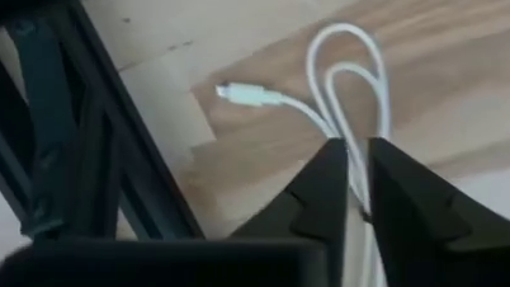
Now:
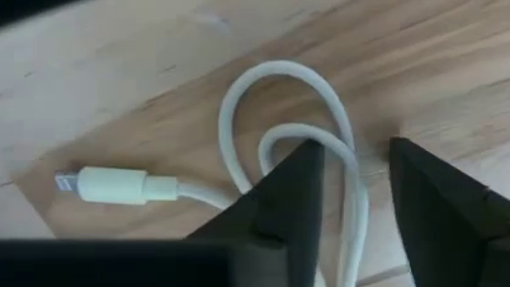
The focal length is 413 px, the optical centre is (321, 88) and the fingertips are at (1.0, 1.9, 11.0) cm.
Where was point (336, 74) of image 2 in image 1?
[376, 31]
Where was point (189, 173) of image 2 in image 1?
[289, 89]
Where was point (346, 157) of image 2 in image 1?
[376, 86]
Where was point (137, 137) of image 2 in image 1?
[262, 66]
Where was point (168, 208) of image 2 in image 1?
[275, 111]
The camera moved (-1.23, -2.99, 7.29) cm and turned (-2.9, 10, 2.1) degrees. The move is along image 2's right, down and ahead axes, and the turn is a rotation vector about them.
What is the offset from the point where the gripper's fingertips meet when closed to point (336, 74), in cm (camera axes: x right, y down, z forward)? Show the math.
Same point in image 1: (376, 31)
Lens distortion: small
With the camera's turn undone = (376, 31) rotated by (2.9, -10, -2.1) degrees = (301, 9)
Disparity in y = 9 - 74 = -65 px
Pixels from centre = 9 - 88 = -79 px
Depth = (focal length × move down - pixels from centre × move ahead) / disparity = (413 × (-2.99) - (-79) × 7.29) / (-65) = (-1234.87 - (-575.91)) / (-65) = -658.96 / (-65) = 10.1 cm
Right of the camera = (x - centre x) × depth / focal length = (336 - 321) × 10.1 / 413 = 0.4 cm
Down from the camera = (y - centre y) × depth / focal length = (74 - 88) × 10.1 / 413 = -0.3 cm
From the fingertips = (right, down, depth) - fingertips = (0.4, -0.3, 10.1) - (1.0, 1.9, 11.0) = (-0.6, -2.2, -0.9) cm
Would closing now pinch that exact spot? no
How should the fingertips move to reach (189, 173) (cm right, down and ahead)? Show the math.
Same point in image 1: (289, 89)
Lens distortion: small
With the camera's turn undone = (289, 89) rotated by (2.9, -10, -2.1) degrees = (214, 70)
Disparity in y = 70 - 173 = -103 px
Pixels from centre = 70 - 88 = -18 px
Depth = (focal length × move down - pixels from centre × move ahead) / disparity = (413 × (-2.99) - (-18) × 7.29) / (-103) = (-1234.87 - (-131.22)) / (-103) = -1103.65 / (-103) = 10.7 cm
Right of the camera = (x - centre x) × depth / focal length = (189 - 321) × 10.7 / 413 = -3.4 cm
Down from the camera = (y - centre y) × depth / focal length = (173 - 88) × 10.7 / 413 = 2.2 cm
From the fingertips = (right, down, depth) - fingertips = (-3.4, 2.2, 10.7) - (1.0, 1.9, 11.0) = (-4.4, 0.3, -0.3) cm
Would closing now pinch that exact spot? maybe
